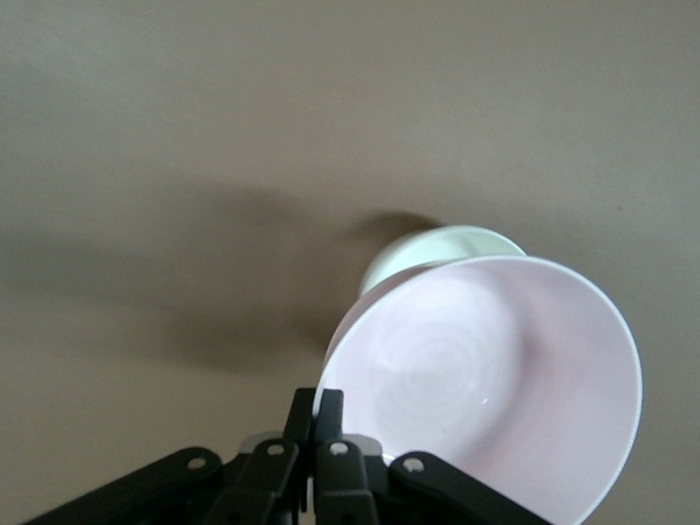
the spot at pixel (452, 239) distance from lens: 0.266 m.
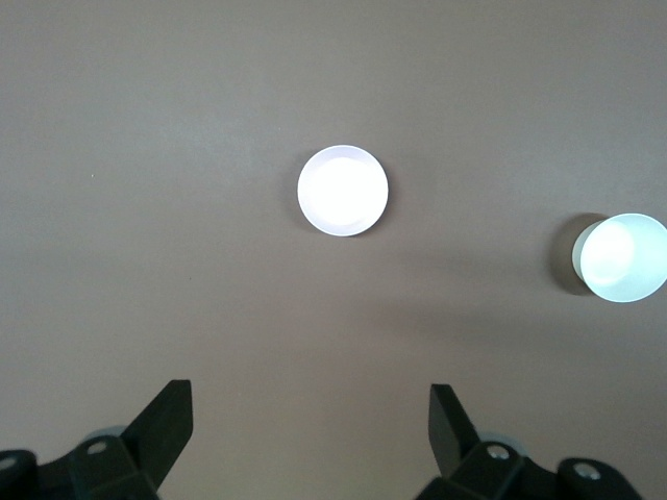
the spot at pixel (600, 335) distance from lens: 0.584 m.
